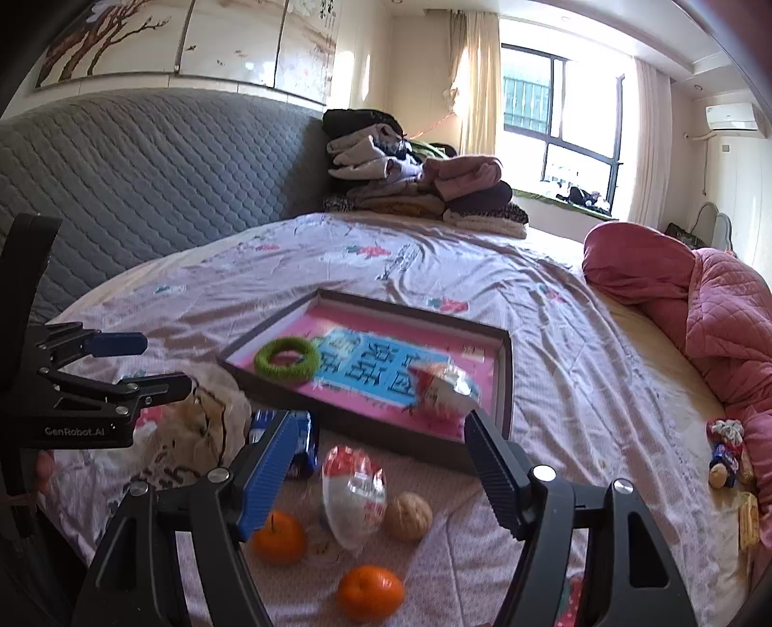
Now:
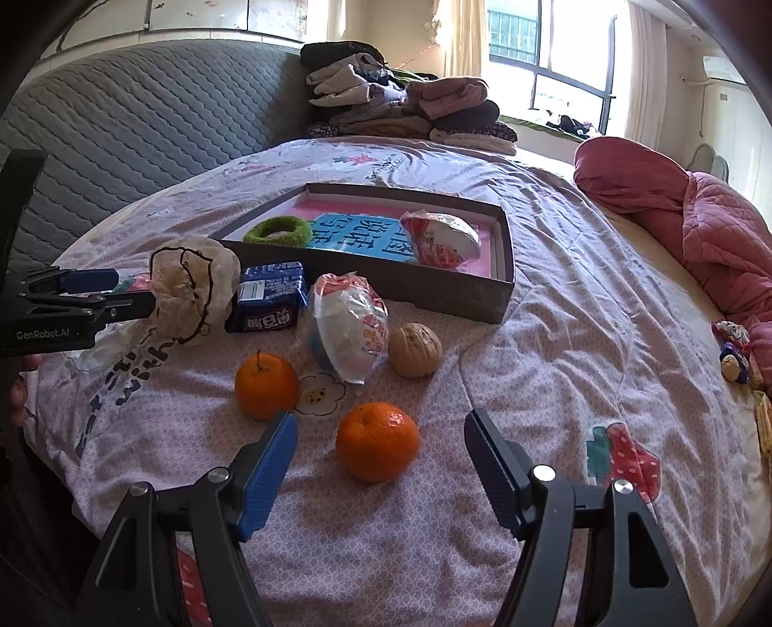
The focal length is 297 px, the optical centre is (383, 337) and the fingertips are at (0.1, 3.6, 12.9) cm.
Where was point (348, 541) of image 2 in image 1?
out of view
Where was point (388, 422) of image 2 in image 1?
[380, 587]
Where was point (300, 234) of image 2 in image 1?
[309, 365]
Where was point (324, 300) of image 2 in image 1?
[331, 483]
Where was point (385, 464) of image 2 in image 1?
[375, 614]
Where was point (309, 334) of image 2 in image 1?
[316, 502]
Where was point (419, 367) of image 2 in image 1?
[410, 536]
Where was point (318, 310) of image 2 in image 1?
[326, 493]
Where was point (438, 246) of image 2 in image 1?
[441, 404]
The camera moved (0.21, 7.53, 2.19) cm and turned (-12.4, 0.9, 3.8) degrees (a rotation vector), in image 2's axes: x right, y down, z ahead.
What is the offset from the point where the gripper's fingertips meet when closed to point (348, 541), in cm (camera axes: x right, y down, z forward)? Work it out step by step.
Match in image 1: out of view, so can't triangulate
Depth ≈ 11.1 cm
Right of the camera ≈ -1.6 cm
Down from the camera ≈ 9.2 cm
Offset = (right, down, depth) − fingertips = (-1.6, 9.2, 11.1) − (0.1, 3.6, 12.9) = (-1.7, 5.6, -1.8) cm
Between the fingers? no
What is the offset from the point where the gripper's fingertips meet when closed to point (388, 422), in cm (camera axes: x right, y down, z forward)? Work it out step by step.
Match in image 1: (380, 587)
Lens distortion: too large to triangulate
Depth ≈ 13.1 cm
Right of the camera = (x − centre x) × depth / focal length = (388 − 383) × 13.1 / 297 = 0.2 cm
Down from the camera = (y − centre y) × depth / focal length = (422 − 337) × 13.1 / 297 = 3.7 cm
Offset = (right, down, depth) − fingertips = (0.2, 3.7, 13.1) − (0.1, 3.6, 12.9) = (0.1, 0.1, 0.2) cm
Between the fingers? yes
